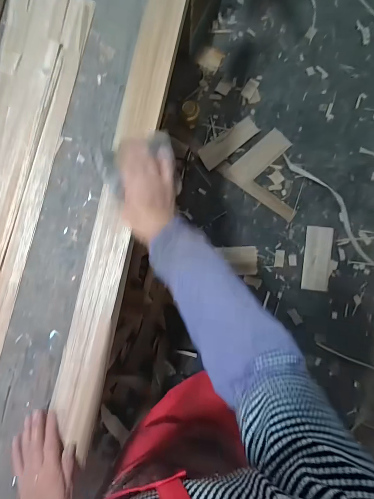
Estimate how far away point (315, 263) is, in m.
1.19
